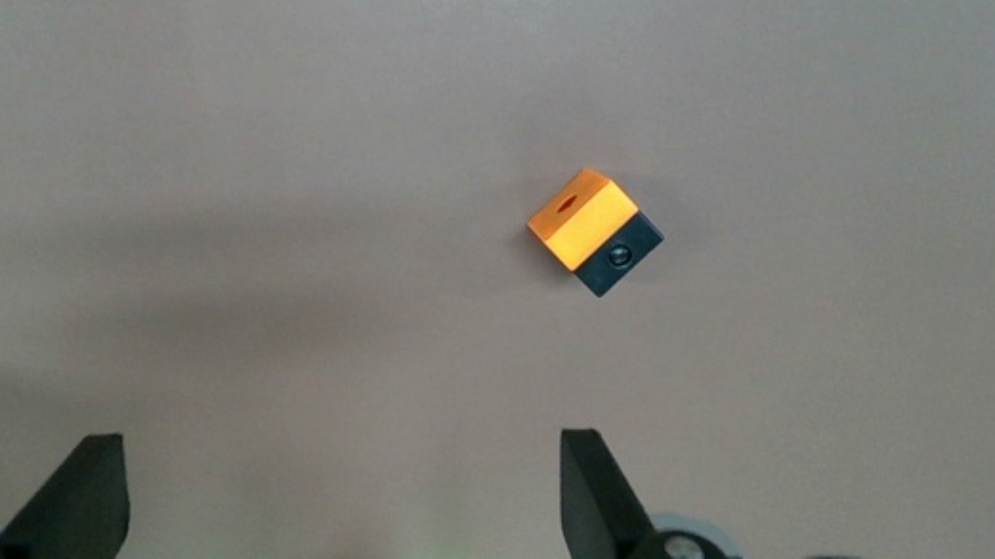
left or right from the gripper to the orange block	right
the orange block forward distance from tips along the gripper's axis	41.1 cm
